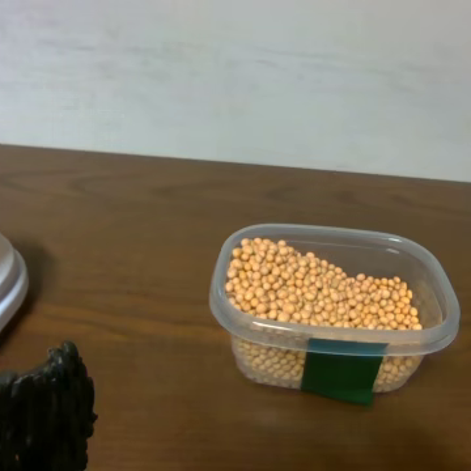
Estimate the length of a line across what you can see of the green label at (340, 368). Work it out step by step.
True size ~ 4.6 cm
Edge pixels: (305, 362), (376, 374)
Size in pixels = sqrt((376 - 305)**2 + (374 - 362)**2) = 72 px
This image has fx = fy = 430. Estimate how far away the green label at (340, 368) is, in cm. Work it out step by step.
Distance from the camera = focal length * true size / size in pixels = 430 * 4.6 / 72 = 27.5 cm
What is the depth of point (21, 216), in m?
0.447
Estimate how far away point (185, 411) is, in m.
0.271
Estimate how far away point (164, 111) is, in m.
0.573
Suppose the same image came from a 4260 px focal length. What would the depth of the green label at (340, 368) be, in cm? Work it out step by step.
Distance from the camera = focal length * true size / size in pixels = 4260 * 4.6 / 72 = 272.2 cm
